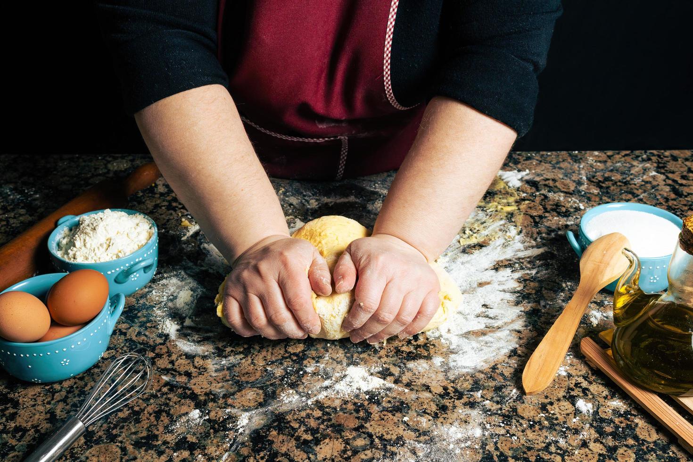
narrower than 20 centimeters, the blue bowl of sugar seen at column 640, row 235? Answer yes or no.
Yes.
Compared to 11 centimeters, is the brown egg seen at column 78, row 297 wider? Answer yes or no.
No.
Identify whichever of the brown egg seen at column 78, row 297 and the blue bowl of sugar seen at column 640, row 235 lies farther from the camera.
blue bowl of sugar
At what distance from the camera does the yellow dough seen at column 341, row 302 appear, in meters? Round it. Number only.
0.66
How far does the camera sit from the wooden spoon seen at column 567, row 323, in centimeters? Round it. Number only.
66
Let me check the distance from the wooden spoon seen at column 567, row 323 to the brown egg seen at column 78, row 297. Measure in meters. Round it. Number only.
0.45
